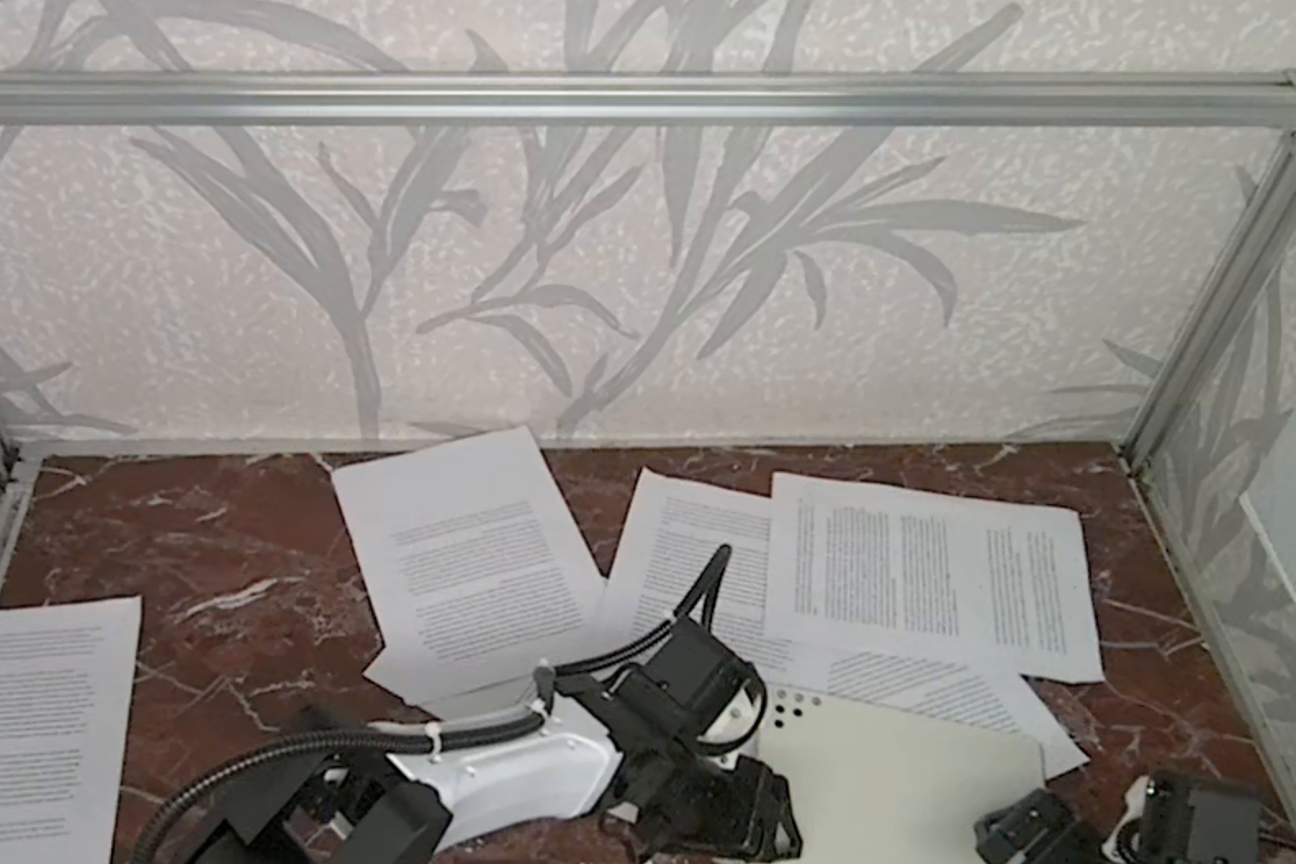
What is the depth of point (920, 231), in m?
1.095
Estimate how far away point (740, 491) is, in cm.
120.9
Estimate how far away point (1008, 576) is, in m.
1.142
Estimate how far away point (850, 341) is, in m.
1.190
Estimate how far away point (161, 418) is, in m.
1.249
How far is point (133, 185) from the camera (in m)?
1.040
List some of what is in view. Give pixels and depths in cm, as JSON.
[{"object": "right back printed sheet", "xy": [1003, 585], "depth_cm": 113.8}, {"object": "centre back printed sheet", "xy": [481, 578], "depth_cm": 113.6}]
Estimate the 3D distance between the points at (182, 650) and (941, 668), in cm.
67.9
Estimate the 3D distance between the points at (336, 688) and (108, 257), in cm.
44.4
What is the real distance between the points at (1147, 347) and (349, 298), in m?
0.789
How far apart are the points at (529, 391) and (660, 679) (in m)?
0.507
